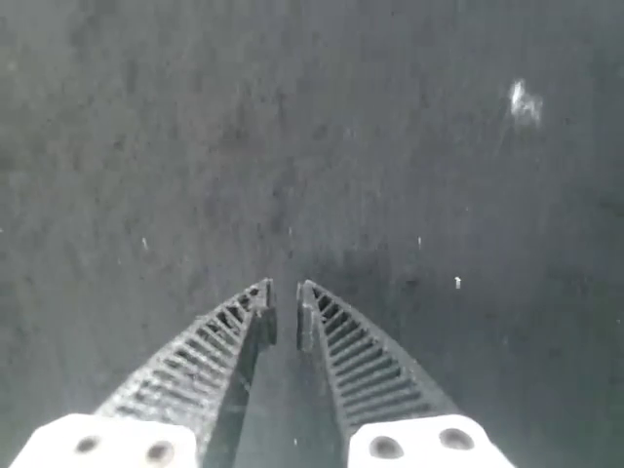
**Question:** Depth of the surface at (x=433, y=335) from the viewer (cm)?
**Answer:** The camera sees the surface at (x=433, y=335) at a depth of 13.4 cm.

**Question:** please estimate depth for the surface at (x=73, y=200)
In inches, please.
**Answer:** In camera coordinates, the surface at (x=73, y=200) has a depth of 6.0 in.

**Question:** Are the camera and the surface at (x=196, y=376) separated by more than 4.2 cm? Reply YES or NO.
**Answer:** YES

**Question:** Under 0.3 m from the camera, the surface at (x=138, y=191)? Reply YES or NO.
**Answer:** YES

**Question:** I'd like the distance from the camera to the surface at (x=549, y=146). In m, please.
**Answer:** The depth of the surface at (x=549, y=146) is 0.135 m.

